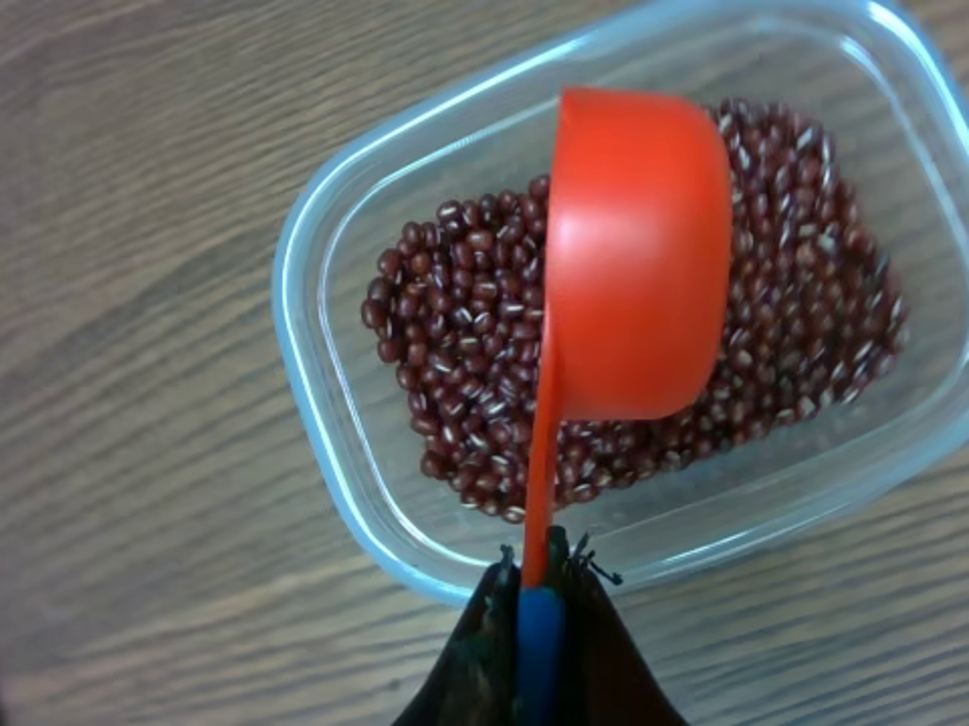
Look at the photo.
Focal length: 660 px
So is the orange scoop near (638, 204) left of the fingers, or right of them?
Right.

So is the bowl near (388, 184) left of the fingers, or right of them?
Left.

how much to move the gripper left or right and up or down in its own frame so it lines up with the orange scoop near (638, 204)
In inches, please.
0.5 inches right and 2.0 inches up.

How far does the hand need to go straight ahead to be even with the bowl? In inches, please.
3.4 inches.

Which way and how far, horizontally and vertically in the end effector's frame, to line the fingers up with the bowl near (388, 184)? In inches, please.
1.6 inches left and 1.8 inches up.

